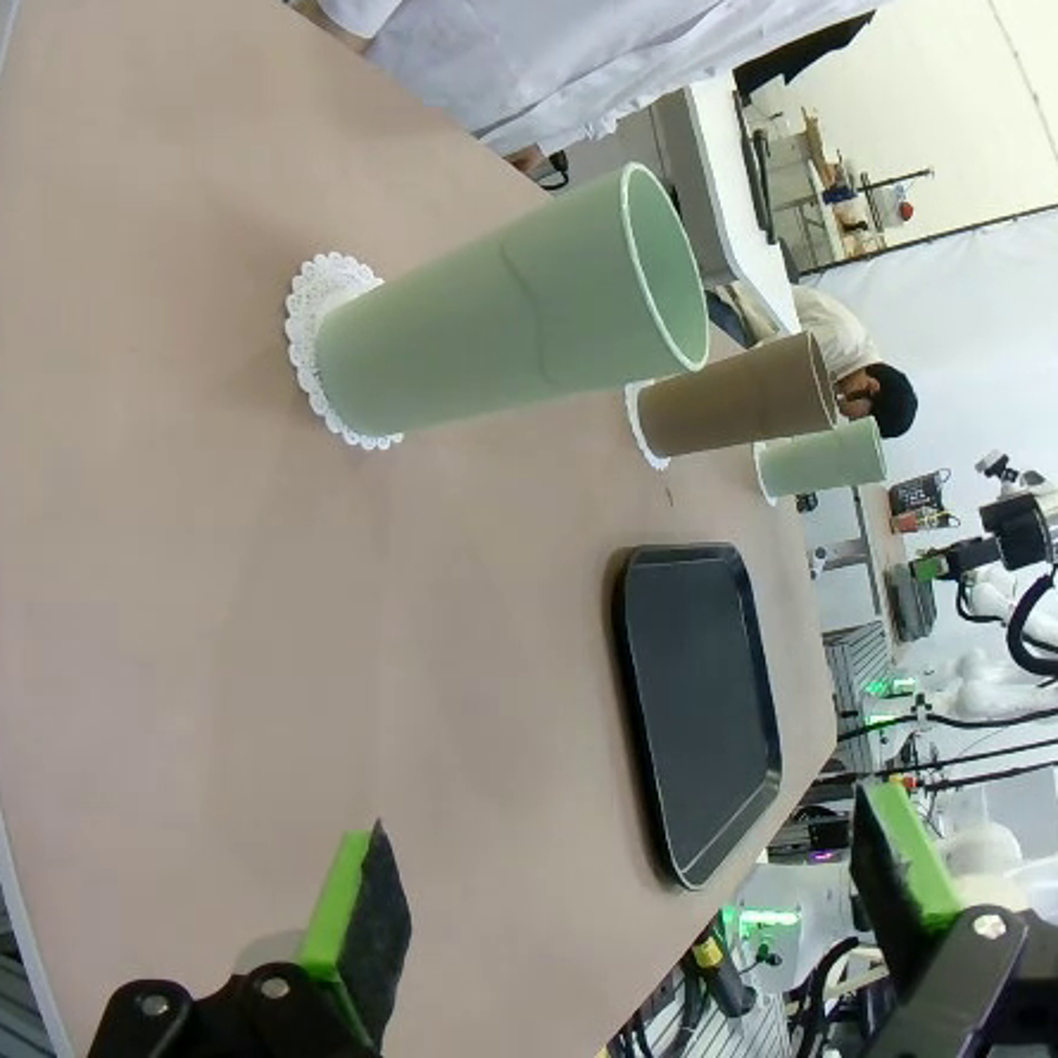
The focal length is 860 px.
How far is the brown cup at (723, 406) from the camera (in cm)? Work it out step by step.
Real size ≈ 16.4 cm
Edges: (642, 430), (827, 377)
Size in the image = √((827 - 642)² + (430 - 377)²) = 192 px
Depth = focal length × real size / size in the image = 860 × 16.4 / 192 = 73.5 cm
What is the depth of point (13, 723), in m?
0.197
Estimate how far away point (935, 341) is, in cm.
353.2
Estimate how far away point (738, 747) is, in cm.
78.2
